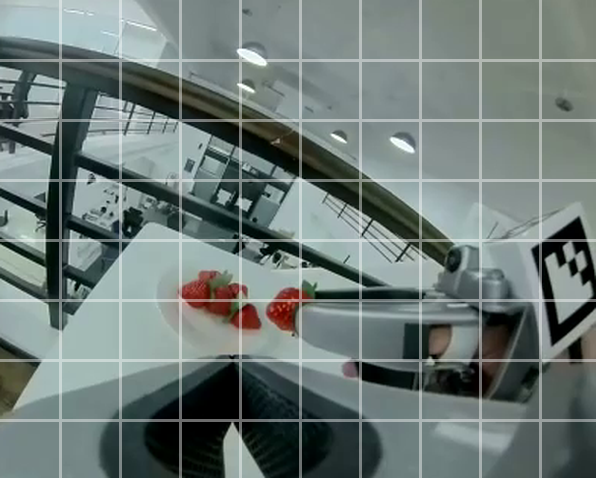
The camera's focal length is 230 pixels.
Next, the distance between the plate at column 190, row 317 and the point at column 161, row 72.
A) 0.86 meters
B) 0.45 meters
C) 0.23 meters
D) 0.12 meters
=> B
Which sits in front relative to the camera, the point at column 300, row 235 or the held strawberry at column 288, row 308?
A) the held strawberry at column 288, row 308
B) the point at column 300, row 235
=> A
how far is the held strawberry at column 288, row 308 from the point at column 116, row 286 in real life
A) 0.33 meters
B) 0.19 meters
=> B
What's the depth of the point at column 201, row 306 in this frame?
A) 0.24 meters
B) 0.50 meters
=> A
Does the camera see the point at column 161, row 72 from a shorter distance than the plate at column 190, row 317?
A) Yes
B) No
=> B
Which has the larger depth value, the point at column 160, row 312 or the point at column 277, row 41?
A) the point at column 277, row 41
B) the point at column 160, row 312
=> A
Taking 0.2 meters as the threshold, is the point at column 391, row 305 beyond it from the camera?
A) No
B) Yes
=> A
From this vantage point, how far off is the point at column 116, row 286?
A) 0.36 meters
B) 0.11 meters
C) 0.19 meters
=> C
